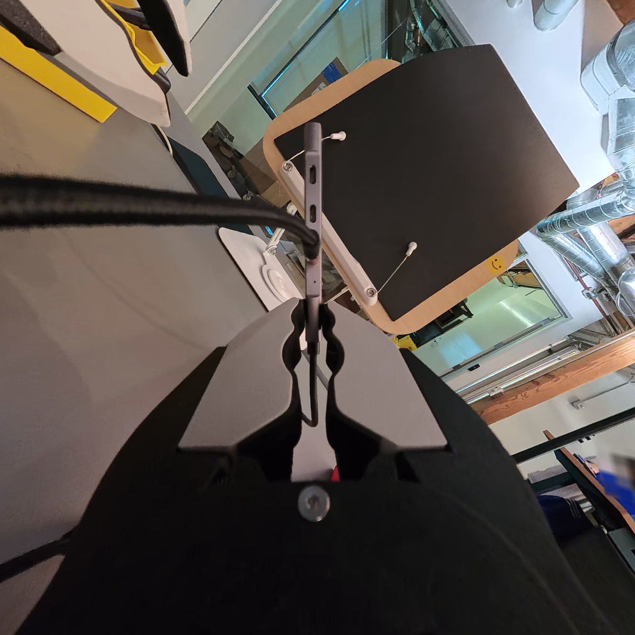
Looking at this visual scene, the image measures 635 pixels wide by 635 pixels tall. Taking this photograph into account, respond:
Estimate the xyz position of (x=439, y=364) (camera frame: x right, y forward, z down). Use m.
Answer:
(1.922, 4.191, 0.736)

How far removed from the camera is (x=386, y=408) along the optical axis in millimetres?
73

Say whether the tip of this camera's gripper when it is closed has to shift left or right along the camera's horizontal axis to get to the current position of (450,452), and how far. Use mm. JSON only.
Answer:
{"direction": "right", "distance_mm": 33}

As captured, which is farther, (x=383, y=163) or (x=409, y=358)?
(x=383, y=163)

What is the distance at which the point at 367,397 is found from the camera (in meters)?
0.077

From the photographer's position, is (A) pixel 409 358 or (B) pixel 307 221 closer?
(A) pixel 409 358

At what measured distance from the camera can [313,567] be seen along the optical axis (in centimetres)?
4.3

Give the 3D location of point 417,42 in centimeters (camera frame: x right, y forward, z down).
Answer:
(124.3, 331.0, -341.3)

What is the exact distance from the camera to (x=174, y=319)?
23.5 cm

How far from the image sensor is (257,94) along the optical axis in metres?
3.558

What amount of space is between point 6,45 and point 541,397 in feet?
10.905

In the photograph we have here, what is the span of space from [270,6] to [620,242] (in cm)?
389.9

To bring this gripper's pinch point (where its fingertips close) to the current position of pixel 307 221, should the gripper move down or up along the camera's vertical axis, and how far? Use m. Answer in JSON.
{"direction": "up", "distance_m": 0.039}

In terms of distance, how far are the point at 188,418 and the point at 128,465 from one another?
0.050ft

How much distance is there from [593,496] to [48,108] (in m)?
2.743

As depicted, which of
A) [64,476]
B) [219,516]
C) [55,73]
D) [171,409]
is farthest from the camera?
[55,73]

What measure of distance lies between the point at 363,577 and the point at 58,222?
0.234 ft

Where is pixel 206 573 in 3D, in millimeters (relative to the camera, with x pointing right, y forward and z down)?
(-17, 42, 40)

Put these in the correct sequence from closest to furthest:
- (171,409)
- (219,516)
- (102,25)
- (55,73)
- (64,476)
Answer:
(219,516)
(171,409)
(102,25)
(64,476)
(55,73)

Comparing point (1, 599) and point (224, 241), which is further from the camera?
point (224, 241)

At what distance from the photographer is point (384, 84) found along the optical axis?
14.34 inches

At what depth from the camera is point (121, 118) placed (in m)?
0.351

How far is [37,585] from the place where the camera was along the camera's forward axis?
10.3 cm

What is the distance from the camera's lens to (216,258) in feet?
1.165

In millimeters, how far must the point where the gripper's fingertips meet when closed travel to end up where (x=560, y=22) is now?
3306

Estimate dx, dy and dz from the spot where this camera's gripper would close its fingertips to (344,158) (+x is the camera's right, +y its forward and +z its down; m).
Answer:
(0.037, 0.208, -0.204)

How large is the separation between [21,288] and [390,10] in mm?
5502
